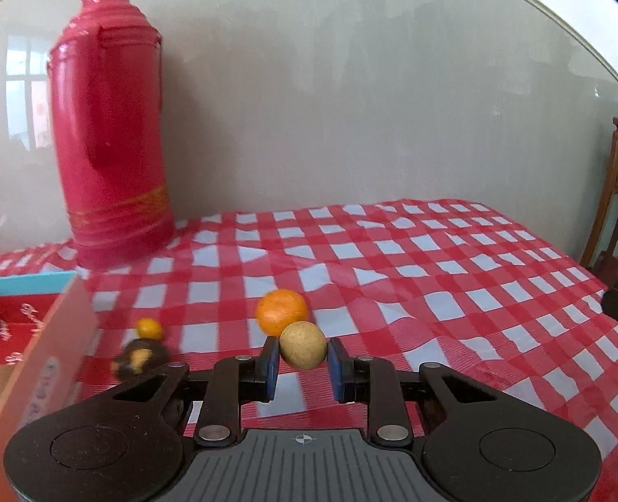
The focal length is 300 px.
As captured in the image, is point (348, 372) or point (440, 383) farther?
point (348, 372)

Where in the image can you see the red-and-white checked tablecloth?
(446,284)

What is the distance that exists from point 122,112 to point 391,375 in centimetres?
33.9

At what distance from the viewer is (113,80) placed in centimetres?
23.0

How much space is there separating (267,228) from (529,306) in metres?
0.342

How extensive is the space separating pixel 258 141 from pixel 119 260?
265mm

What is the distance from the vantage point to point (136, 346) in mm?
177

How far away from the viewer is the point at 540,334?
22.2 centimetres

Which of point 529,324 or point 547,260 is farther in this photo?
point 547,260

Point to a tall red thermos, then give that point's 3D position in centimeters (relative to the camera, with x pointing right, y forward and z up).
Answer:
(111, 145), at (-20.8, 25.9, 11.6)

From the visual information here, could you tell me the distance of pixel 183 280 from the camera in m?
0.296

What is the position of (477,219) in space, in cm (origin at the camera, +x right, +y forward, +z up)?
(29.5, 47.4, 5.9)

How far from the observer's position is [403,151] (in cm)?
50.0

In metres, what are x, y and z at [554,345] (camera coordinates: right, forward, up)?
(0.232, 0.206, -0.083)

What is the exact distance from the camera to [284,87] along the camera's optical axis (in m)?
0.413

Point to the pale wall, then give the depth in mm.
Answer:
(365, 113), 457 mm

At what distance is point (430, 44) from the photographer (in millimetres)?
416

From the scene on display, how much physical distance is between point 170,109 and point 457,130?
503mm

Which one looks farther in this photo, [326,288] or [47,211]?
[47,211]

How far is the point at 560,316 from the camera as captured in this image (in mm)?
240
